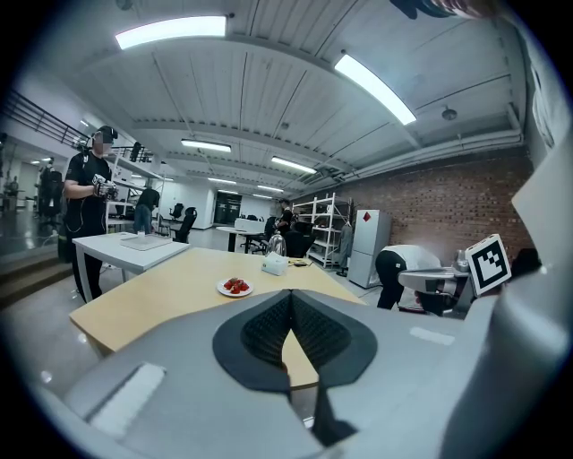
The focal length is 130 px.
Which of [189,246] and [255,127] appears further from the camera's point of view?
[255,127]

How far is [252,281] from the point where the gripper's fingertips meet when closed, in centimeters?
58.4

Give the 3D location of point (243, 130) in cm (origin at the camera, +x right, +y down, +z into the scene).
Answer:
(-93.3, -200.0, 240.4)

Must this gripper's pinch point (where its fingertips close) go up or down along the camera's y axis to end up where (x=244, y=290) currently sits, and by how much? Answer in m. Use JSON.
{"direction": "down", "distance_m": 0.212}

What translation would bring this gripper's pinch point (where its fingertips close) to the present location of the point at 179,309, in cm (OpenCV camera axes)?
(-34.5, 20.6, 19.9)

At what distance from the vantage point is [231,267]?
745mm

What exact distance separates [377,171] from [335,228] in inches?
76.61

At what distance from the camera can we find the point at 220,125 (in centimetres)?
220.1

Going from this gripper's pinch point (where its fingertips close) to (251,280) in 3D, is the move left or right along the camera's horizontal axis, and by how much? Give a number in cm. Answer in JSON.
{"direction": "left", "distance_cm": 19.4}

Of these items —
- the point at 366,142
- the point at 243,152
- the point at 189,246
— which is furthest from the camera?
the point at 243,152

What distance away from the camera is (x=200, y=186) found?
15.152ft

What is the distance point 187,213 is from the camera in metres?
1.916

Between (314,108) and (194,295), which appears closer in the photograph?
(194,295)

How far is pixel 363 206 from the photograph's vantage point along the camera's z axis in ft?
10.314

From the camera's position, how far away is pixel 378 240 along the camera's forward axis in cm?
222.3

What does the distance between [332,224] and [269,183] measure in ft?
9.360

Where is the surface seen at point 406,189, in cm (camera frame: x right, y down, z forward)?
(234.5, -72.2, 212.4)

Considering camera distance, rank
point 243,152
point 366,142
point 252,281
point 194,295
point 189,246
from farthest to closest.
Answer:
1. point 243,152
2. point 366,142
3. point 189,246
4. point 252,281
5. point 194,295

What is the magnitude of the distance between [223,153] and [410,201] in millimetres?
4806

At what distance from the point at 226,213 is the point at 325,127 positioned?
4.299 m

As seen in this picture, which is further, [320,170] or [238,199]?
[238,199]

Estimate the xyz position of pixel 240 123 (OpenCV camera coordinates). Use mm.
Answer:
(-937, -2000, 2172)

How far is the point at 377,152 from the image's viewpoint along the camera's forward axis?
8.188 ft

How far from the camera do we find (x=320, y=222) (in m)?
4.350

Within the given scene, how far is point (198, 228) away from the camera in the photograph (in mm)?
4675

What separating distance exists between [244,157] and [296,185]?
2242mm

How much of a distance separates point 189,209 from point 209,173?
3.595m
